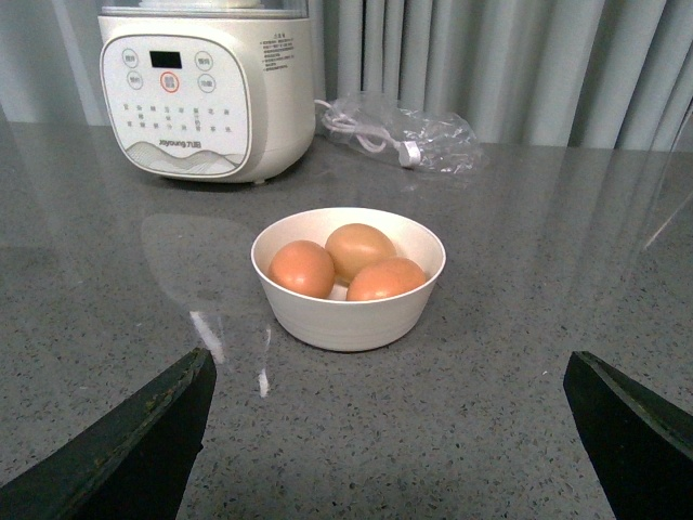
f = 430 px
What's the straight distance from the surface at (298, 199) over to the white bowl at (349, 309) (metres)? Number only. 0.260
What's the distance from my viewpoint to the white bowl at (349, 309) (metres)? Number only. 0.224
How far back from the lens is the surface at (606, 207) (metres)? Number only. 0.459
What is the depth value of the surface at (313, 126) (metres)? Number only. 0.540
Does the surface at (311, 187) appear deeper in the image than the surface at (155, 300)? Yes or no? yes
